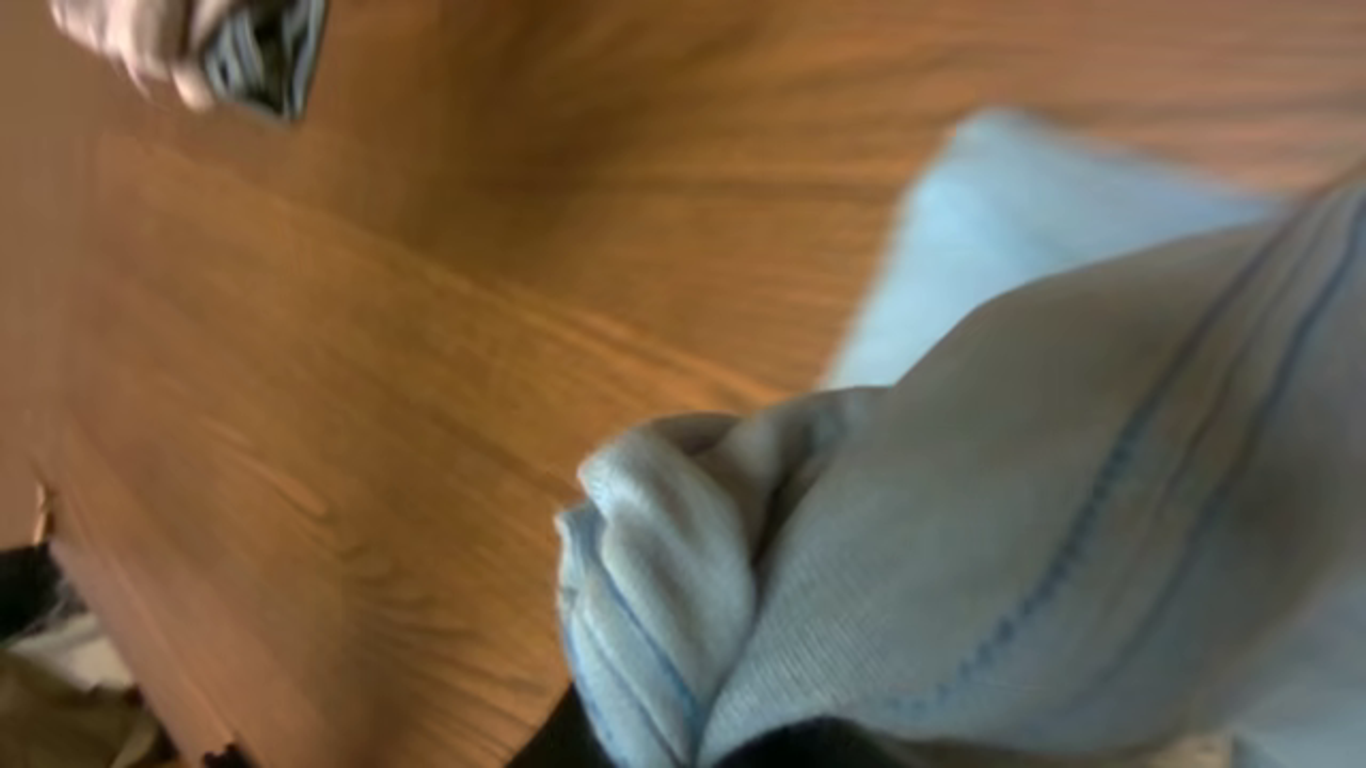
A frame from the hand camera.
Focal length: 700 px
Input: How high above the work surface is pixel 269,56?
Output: It's 2.2 centimeters up.
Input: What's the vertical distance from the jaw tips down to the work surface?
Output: The tips are 14.3 centimeters up.
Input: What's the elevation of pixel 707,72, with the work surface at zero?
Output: It's 0.0 centimeters up.
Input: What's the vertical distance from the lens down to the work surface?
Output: It's 22.1 centimeters up.
